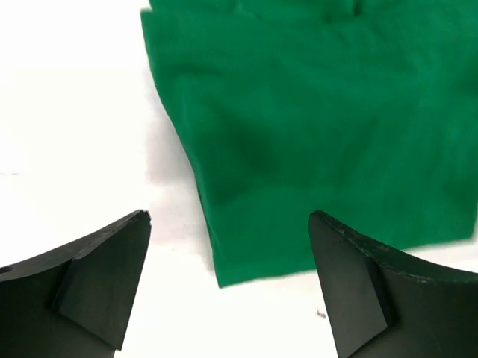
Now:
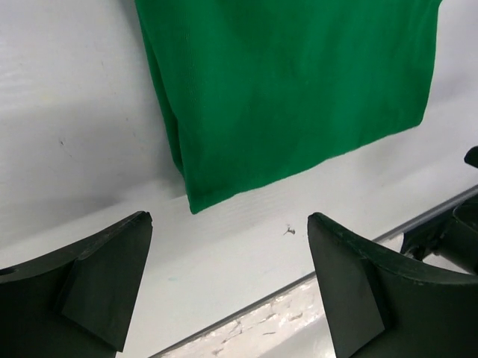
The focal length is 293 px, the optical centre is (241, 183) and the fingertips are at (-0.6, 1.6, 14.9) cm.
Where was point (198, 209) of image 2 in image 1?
[225, 283]
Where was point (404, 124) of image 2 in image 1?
[448, 236]
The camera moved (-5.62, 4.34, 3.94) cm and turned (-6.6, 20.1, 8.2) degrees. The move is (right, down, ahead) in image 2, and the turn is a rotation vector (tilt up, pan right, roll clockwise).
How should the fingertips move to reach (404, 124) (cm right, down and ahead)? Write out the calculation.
In image 1: (448, 236)
Lens distortion: small
With the camera's turn undone = (448, 236) rotated by (6.6, -20.1, -8.2) degrees = (322, 178)
Disparity in x = 322 − 404 = -82 px
Pixels from centre = 322 − 241 = 81 px
Depth = (focal length × move right − pixels from centre × move ahead) ÷ disparity = (293 × (-5.62) − 81 × 3.94) ÷ (-82) = (-1646.66 − 319.14) ÷ (-82) = -1965.8 ÷ (-82) = 24.0 cm
Right of the camera ≈ 13.5 cm
Down from the camera ≈ -4.9 cm
From the fingertips = (right, down, depth) − fingertips = (13.5, -4.9, 24.0) − (-0.6, 1.6, 14.9) = (14.1, -6.5, 9.1) cm
Between the fingers? no
